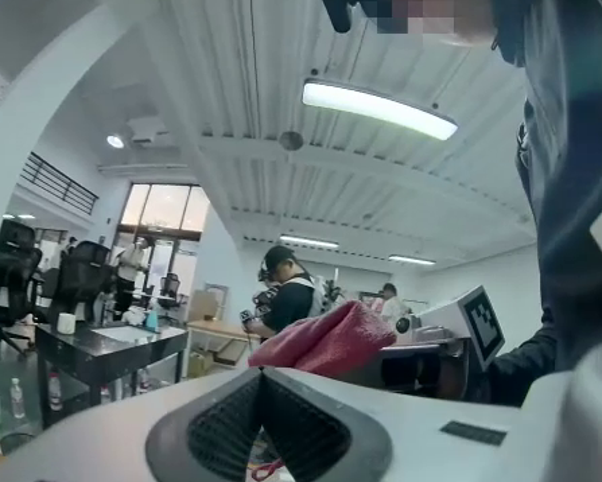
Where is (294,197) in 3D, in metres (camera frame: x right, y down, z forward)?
(-0.101, -0.727, 3.391)

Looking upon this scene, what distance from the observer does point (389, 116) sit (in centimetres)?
142.2

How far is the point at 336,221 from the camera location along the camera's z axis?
13.411 ft

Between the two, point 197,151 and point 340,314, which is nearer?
point 340,314

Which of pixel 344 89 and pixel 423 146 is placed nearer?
pixel 344 89

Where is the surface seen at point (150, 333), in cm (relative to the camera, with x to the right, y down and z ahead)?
(-103.5, 63.3, 107.2)

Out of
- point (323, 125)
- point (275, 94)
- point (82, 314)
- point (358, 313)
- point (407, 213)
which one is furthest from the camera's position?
point (407, 213)

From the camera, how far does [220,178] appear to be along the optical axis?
288.0cm

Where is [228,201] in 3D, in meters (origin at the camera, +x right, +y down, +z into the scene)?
(-1.324, -0.768, 3.616)

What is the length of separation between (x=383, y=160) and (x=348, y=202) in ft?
3.594

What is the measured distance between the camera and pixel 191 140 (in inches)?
74.73

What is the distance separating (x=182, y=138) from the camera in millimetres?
1800

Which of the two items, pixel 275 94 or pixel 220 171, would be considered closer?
pixel 275 94

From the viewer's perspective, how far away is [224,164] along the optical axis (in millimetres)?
2634

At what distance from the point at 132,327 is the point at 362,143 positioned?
2.753 meters

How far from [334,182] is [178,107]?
2123 mm

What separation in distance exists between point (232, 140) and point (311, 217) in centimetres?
225.7

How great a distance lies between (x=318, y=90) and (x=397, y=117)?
621mm

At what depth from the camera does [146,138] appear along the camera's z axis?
13.985ft

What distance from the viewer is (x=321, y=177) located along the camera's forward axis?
9.253ft

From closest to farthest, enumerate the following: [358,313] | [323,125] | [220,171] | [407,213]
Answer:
[358,313] < [323,125] < [220,171] < [407,213]

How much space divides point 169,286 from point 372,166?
15.206 feet

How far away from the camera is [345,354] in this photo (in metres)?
0.127
